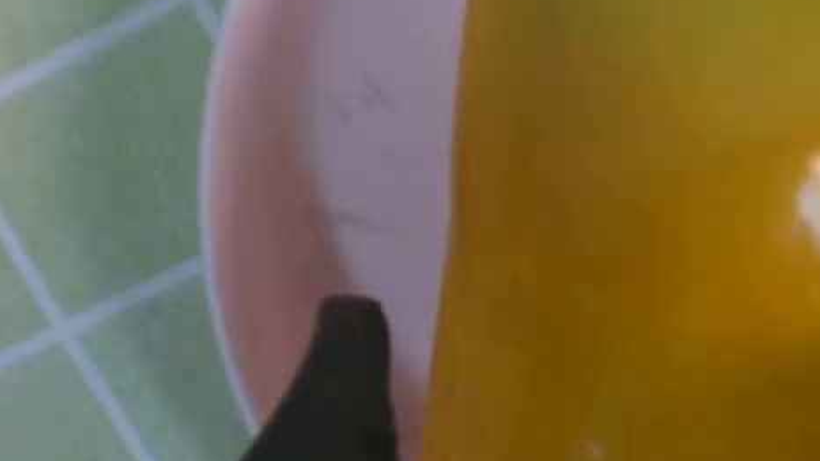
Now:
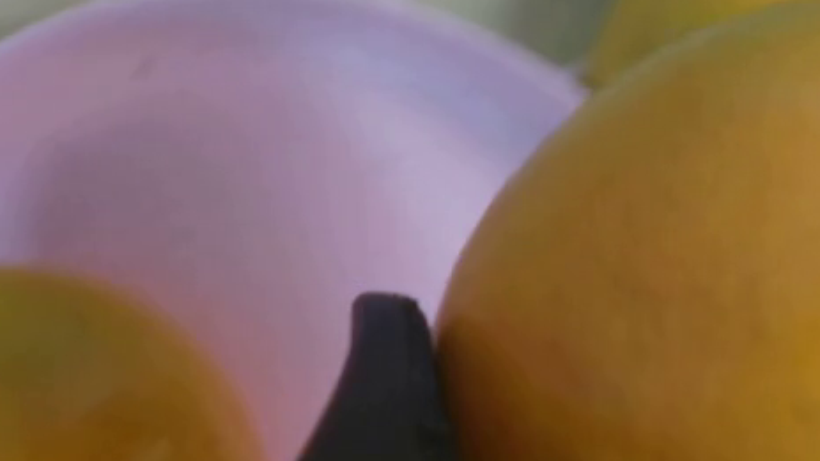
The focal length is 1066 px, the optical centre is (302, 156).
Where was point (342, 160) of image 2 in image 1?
out of view
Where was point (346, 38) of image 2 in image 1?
out of view
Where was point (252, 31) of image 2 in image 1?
out of view
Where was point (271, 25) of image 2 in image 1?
out of view
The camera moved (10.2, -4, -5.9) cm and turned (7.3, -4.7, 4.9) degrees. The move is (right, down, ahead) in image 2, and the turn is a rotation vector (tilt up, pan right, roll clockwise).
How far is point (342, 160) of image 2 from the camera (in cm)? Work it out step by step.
Match in image 1: out of view, so can't triangulate
Depth: about 21.3 cm
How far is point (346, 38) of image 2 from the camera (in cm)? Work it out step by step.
Match in image 1: out of view, so can't triangulate
Depth: about 20.3 cm
